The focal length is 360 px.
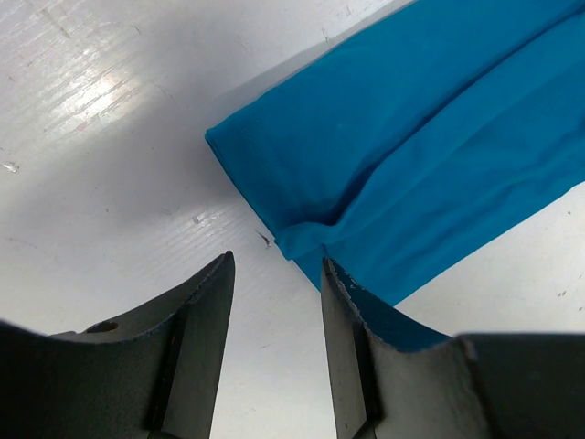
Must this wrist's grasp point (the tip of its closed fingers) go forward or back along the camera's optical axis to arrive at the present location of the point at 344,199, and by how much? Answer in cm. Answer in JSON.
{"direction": "forward", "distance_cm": 4.5}

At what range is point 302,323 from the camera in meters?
0.236

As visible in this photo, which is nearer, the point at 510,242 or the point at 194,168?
the point at 194,168

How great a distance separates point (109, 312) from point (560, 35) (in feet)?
0.946

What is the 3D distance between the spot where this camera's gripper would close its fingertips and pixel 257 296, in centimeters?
7.5

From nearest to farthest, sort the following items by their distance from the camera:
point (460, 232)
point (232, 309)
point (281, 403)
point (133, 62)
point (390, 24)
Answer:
point (133, 62) < point (390, 24) < point (232, 309) < point (460, 232) < point (281, 403)

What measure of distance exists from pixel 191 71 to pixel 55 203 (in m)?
0.087

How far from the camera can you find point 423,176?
20.3 cm

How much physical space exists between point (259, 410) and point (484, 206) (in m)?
0.211

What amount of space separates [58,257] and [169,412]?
134mm

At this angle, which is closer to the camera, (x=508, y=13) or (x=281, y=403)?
(x=508, y=13)

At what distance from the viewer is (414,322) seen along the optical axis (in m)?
0.083

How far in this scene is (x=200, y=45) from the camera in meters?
0.156

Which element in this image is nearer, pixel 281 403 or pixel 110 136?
pixel 110 136

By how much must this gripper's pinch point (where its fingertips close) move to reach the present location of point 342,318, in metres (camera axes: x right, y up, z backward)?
(0.019, -0.007, 0.059)

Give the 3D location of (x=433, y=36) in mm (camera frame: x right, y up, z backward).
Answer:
(71, 93, -178)

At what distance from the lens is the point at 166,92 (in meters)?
0.159

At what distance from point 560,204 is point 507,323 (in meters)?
0.109

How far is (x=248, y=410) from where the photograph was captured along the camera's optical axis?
0.252 metres

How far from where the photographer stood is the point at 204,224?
0.621 feet

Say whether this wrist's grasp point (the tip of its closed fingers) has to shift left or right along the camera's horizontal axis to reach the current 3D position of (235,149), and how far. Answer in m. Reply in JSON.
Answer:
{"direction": "left", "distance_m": 0.020}

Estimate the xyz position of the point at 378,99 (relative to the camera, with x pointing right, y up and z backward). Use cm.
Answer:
(4.4, 6.2, -18.0)

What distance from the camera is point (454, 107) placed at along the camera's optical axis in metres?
0.190

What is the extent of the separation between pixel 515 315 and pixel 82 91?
1.145 feet

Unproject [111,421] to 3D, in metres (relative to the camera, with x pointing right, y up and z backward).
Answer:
(-0.029, -0.032, -0.057)

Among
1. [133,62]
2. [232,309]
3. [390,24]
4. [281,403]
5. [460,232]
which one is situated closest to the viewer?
[133,62]

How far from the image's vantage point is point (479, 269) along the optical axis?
268 mm
